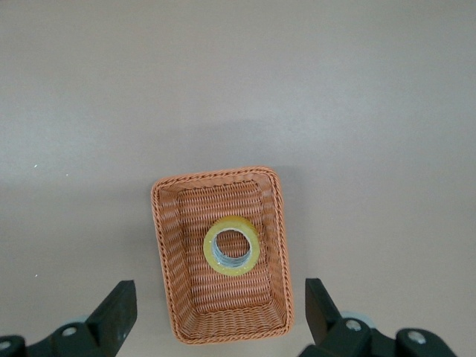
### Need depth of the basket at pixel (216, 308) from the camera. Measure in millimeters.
606

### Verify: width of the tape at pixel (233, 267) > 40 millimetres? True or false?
true

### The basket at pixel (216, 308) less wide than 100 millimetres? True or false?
false

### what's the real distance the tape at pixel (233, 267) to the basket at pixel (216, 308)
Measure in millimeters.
113

